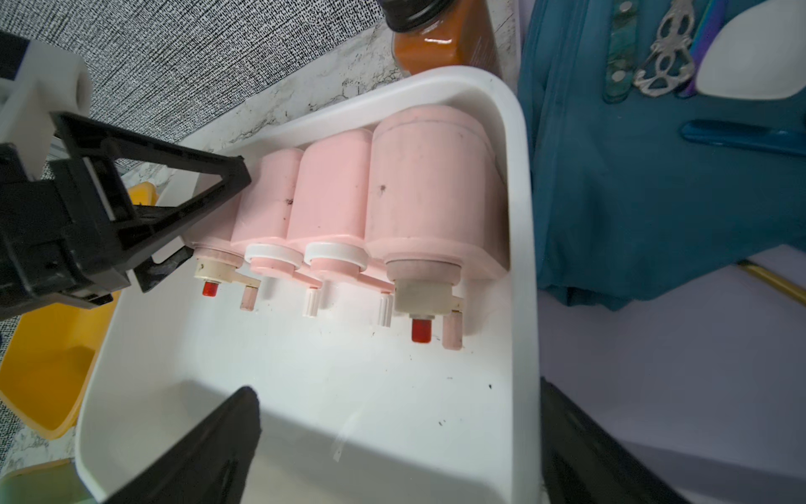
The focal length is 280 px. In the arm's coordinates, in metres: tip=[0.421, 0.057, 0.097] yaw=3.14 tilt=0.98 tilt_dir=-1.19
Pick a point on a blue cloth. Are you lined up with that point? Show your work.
Blue cloth: at (653, 208)
Going straight down, the gripper lands at: (463, 394)
Error right in the picture ≈ 0.097 m
Error up in the picture ≈ 0.070 m
Picture right, in the arm's axes = (cos(yaw), sin(yaw)) = (cos(3.14), sin(3.14)) = (-1.000, 0.002)
Picture up, in the arm's axes = (-sin(yaw), cos(yaw)) = (-0.002, -1.000)
Move = error right × picture right + error up × picture up = 0.097 × (-1.000, 0.002) + 0.070 × (-0.002, -1.000) = (-0.097, -0.070) m
New position = tip + move = (0.421, 0.057) + (-0.097, -0.070) = (0.324, -0.013) m
Distance to move = √((-0.097)² + (-0.070)²) = 0.120 m
Lined up (within 0.02 m)? 0.120 ≥ 0.02, so no
